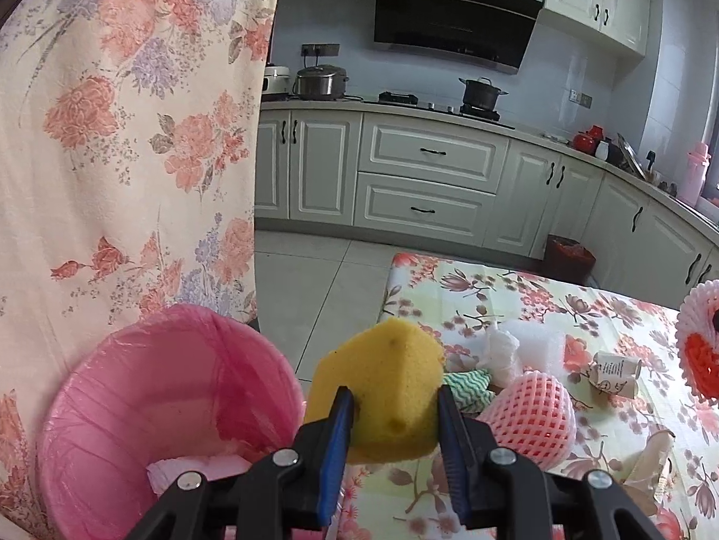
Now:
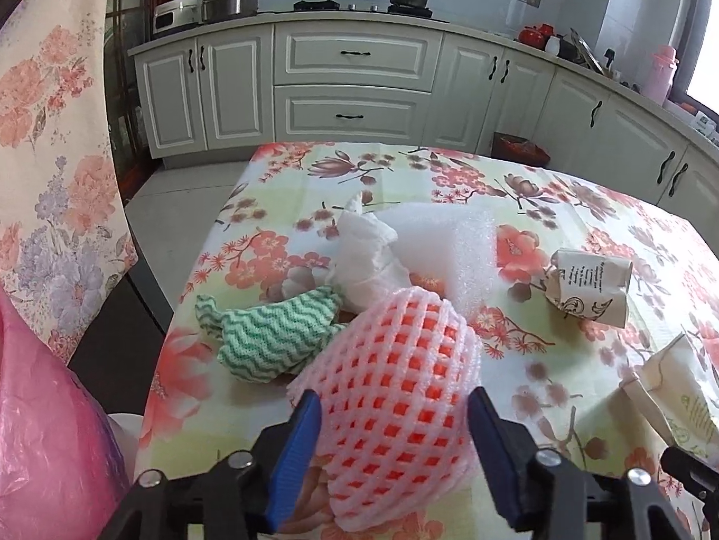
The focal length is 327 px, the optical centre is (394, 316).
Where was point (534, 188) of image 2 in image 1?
[585, 305]
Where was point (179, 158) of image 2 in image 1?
[261, 221]
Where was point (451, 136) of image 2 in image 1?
[511, 236]
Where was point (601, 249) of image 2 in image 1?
[627, 350]
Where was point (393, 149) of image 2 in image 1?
[492, 272]
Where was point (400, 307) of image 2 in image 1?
[533, 379]
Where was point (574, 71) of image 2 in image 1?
[619, 177]
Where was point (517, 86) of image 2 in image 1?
[571, 191]
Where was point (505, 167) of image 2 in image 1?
[566, 288]
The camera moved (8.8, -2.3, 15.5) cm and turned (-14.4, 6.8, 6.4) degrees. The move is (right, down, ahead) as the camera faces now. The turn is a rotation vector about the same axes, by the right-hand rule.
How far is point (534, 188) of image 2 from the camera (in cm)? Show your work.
Match in image 1: (585, 305)
Lens distortion: too large to triangulate
Estimated depth ≈ 34.6 cm
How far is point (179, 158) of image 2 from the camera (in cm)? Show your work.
Match in image 1: (261, 221)
Lens distortion: too large to triangulate
Estimated depth ≈ 134.2 cm
